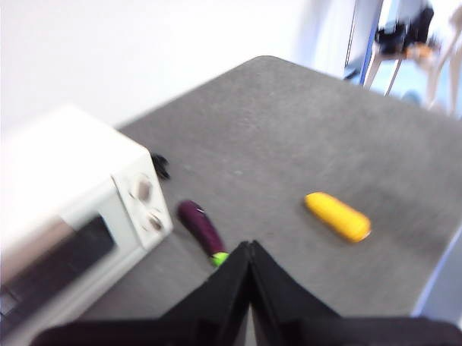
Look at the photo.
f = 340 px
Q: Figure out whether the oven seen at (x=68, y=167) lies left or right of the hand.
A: left
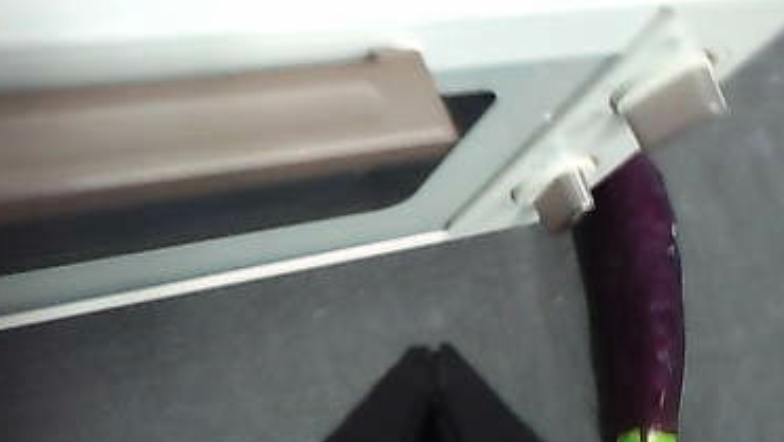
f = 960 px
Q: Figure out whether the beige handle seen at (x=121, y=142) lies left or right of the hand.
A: left
